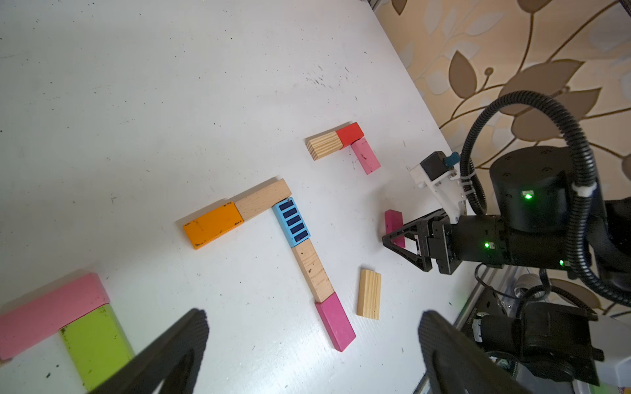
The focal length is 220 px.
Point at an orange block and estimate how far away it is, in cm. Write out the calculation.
Position in the image: (213, 225)
Edges: (207, 213), (219, 236)
Size in the image = √((219 - 207)² + (236 - 213)²) = 26 px
Real size ≈ 2.8 cm
Depth = focal length × real size / size in the image = 220 × 2.8 / 26 = 23.7 cm
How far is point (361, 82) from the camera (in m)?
0.481
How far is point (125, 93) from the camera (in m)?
0.259
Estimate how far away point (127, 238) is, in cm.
22.0
